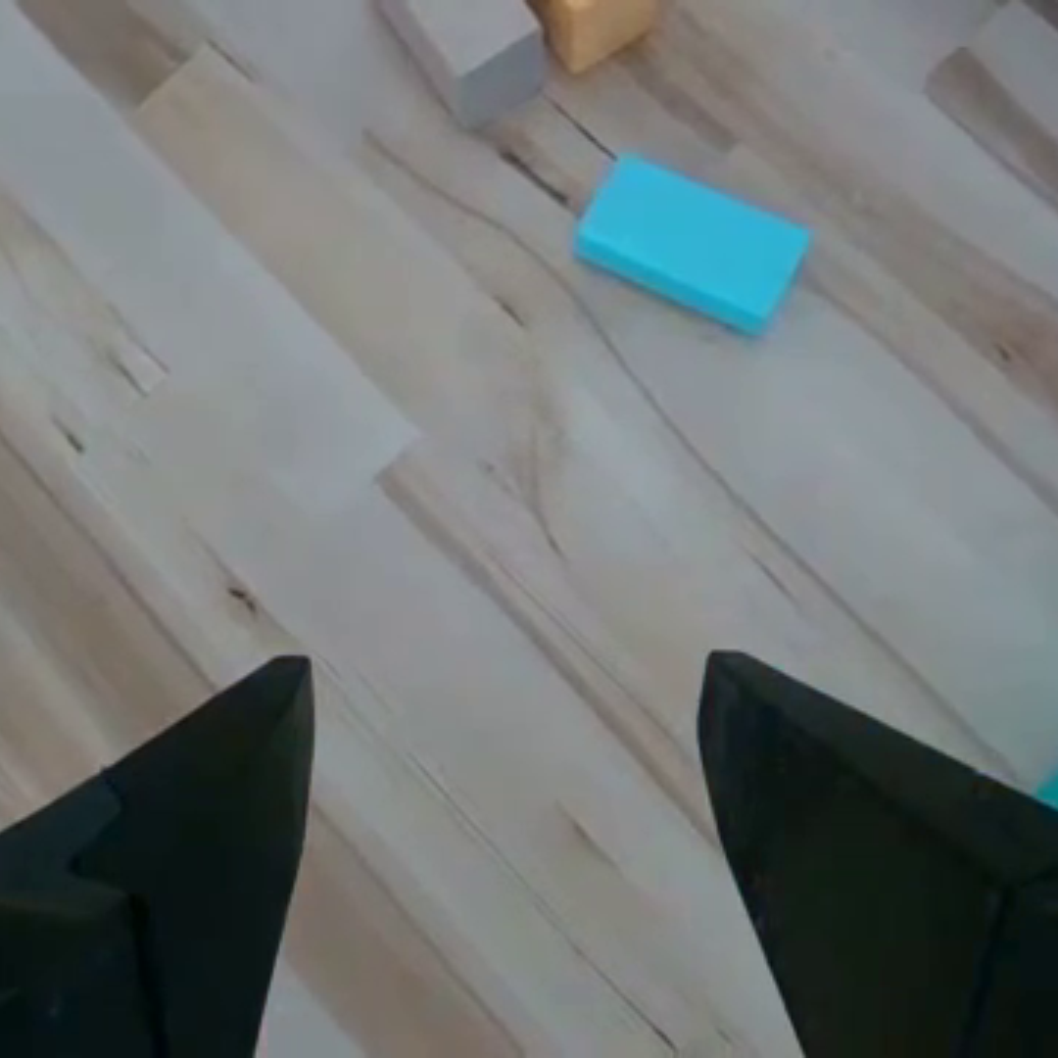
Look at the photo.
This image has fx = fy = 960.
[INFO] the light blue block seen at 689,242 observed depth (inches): 10.7
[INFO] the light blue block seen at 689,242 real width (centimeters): 3.3
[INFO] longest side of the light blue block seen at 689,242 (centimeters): 6.1
